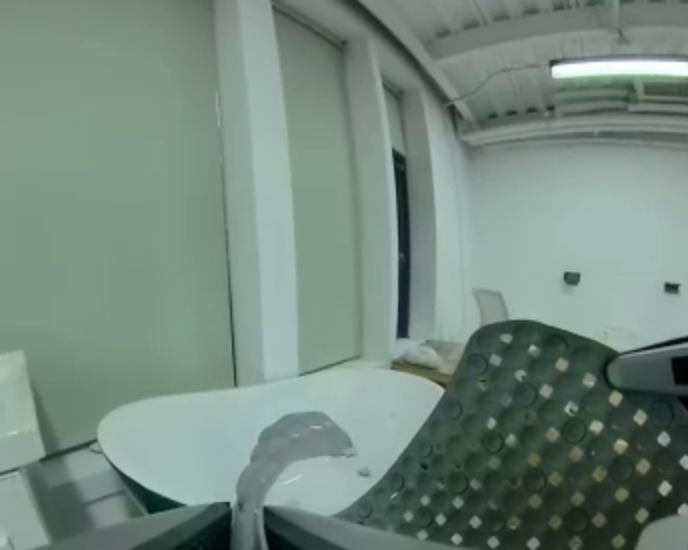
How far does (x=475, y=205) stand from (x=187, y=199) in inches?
132.44

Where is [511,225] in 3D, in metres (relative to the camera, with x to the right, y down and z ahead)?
(1.841, -0.595, 3.479)

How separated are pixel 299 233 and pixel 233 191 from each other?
16.82 inches

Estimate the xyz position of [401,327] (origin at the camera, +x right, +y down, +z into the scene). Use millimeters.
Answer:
(501, 436, 2711)

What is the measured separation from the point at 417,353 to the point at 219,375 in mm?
951

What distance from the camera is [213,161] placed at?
3.774 ft

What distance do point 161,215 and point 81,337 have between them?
510 millimetres

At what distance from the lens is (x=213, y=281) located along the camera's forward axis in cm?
112.9

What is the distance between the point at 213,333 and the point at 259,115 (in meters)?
0.893

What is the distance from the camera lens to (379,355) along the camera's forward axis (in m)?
1.991

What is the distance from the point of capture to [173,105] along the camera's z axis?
39.72 inches

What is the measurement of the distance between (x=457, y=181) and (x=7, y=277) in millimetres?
3470

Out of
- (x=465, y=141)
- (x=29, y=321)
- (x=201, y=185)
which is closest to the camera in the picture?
(x=29, y=321)

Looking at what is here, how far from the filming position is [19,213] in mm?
564

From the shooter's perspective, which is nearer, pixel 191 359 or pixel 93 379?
pixel 93 379

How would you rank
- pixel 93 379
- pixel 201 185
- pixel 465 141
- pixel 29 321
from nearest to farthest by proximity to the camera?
pixel 29 321, pixel 93 379, pixel 201 185, pixel 465 141

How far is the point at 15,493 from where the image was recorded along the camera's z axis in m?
0.166

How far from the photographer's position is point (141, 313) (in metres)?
0.868

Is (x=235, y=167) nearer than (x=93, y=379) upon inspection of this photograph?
No

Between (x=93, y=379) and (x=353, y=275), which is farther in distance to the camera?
(x=353, y=275)

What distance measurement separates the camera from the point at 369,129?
6.479 ft

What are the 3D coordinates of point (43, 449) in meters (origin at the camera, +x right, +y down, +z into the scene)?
(-0.356, 0.197, 0.203)

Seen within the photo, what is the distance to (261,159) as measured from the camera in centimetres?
115.8
